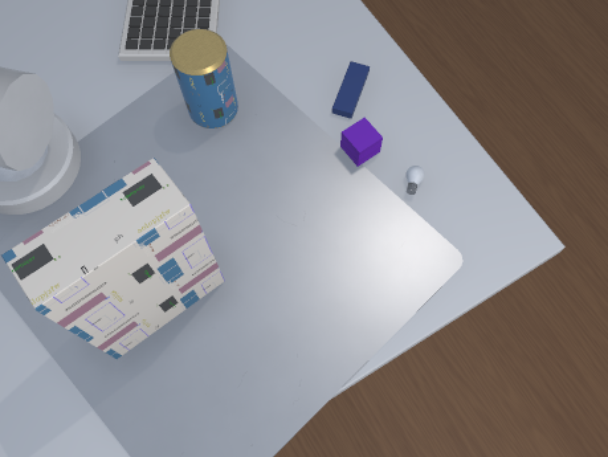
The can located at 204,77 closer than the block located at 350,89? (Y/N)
Y.

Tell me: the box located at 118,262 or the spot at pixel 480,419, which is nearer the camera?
The box located at 118,262.

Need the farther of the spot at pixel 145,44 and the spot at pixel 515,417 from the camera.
The spot at pixel 515,417.

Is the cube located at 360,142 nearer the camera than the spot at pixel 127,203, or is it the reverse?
The spot at pixel 127,203.

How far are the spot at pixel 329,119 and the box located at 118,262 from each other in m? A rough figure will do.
~0.39 meters.

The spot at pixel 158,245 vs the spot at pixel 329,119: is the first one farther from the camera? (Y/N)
N.

